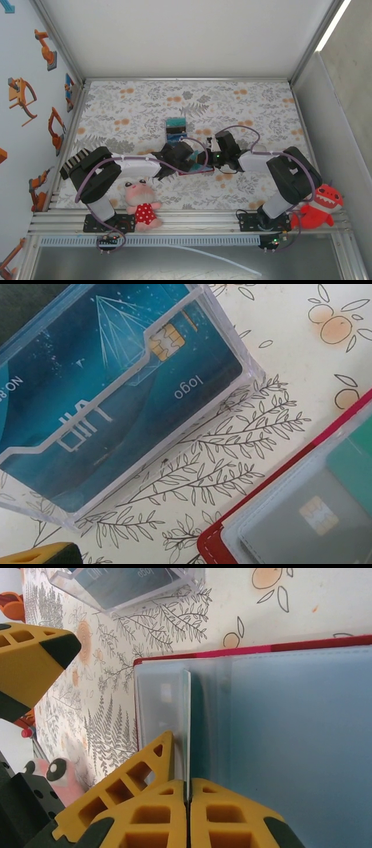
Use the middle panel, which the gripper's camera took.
1. If the jaws kept going straight ahead, would they pass within 7.8 mm of the red card holder at (223, 558)? Write 1 for yes and 0 for no.
0
2. How much more must the gripper move forward for its fingers to be level with the greyer card at (317, 515) (millimetres)? A rough figure will do.
12
3. Where does the greyer card at (317, 515) sit, left or right, with respect to the gripper?
right
4. if the hand moves 41 mm straight ahead, does it still fall short of the red card holder at (223, 558)
Write 1 for yes and 0 for no.
0
5. how far up or down should you move the gripper, in its own frame, to line up on the greyer card at (317, 515) (millimetres)? A rough figure will do. Count up as positive.
6
